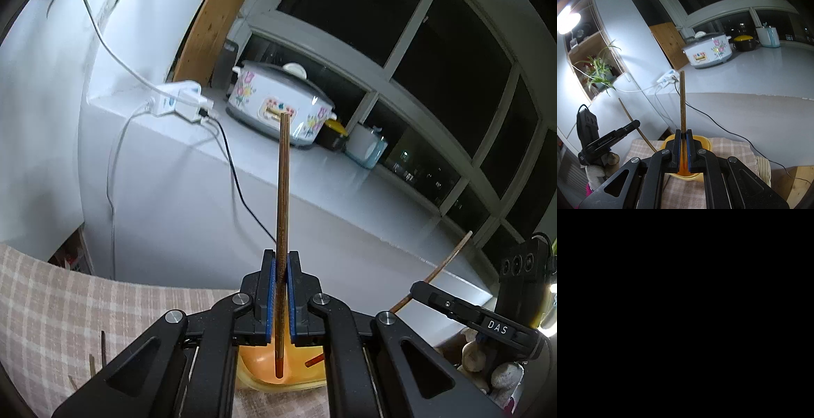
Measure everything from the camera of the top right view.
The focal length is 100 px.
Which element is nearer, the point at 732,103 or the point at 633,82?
the point at 732,103

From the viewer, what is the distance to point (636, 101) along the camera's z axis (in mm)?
579

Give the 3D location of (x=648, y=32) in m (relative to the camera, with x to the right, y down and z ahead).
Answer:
(-0.260, -0.551, 0.544)

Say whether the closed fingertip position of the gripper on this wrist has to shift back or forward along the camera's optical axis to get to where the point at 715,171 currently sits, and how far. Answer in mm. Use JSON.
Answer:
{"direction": "back", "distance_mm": 76}

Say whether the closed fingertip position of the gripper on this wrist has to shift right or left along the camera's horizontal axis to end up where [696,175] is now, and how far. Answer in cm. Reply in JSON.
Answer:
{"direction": "right", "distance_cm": 2.3}

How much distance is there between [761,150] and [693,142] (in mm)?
376

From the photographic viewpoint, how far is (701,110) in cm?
36.5

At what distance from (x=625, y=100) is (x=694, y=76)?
0.422 m

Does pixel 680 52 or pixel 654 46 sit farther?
pixel 680 52

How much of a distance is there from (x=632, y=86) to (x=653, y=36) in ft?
1.359

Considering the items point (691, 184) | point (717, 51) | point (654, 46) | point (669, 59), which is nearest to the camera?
point (691, 184)

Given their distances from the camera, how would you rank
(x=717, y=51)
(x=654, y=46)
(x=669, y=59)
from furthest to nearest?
(x=669, y=59), (x=654, y=46), (x=717, y=51)

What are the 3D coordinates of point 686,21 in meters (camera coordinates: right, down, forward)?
(0.029, -0.856, 0.726)

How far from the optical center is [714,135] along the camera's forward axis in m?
0.440

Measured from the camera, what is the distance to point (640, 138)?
2.003 feet

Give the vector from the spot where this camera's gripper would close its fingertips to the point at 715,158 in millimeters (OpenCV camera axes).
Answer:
(23, 4, -63)

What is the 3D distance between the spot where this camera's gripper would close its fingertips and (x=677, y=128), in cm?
57.7

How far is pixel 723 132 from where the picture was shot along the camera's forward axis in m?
0.374

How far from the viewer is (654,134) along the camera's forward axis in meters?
0.691

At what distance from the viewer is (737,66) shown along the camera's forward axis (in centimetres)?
34.1

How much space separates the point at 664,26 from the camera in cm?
61.8

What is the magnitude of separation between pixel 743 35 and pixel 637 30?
0.702m

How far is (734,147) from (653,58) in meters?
0.699

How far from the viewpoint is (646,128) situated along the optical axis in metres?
0.644

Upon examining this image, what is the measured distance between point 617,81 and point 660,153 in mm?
579

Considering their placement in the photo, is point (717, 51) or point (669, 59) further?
point (669, 59)

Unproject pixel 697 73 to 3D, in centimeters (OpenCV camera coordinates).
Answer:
(6.6, -16.3, 46.6)
